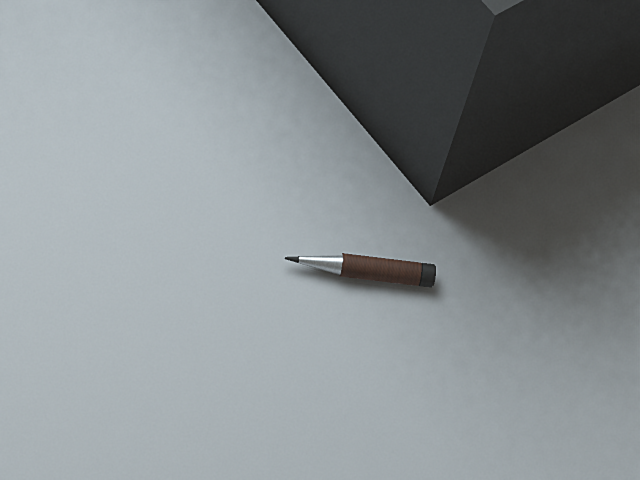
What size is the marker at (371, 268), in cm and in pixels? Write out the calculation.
Physical size ~ 10.3 cm
Endpoints: (285, 258), (435, 276)
Size in the image = sqrt((435 - 285)**2 + (276 - 258)**2) = 151 px
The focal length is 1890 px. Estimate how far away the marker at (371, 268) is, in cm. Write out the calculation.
Distance = focal length * physical size / size in the image = 1890 * 10.3 / 151 = 128.9 cm
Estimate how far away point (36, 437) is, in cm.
120.6
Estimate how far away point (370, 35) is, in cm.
129.1
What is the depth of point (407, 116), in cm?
130.2
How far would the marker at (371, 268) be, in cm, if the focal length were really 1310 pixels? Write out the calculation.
Distance = focal length * physical size / size in the image = 1310 * 10.3 / 151 = 89.4 cm
